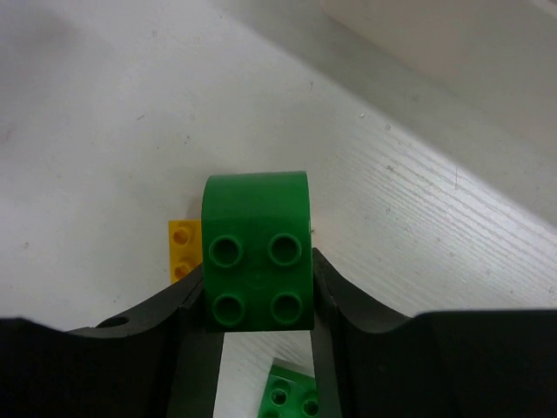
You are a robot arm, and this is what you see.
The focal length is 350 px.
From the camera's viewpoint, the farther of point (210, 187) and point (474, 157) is point (474, 157).
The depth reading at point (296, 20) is seventeen centimetres.
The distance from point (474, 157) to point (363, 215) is six centimetres.
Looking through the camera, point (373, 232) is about seventeen centimetres away.
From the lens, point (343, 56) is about seventeen centimetres away.
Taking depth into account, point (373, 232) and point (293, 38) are eleven centimetres apart.
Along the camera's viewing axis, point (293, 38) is seventeen centimetres out.
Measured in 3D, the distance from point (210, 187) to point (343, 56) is eleven centimetres.
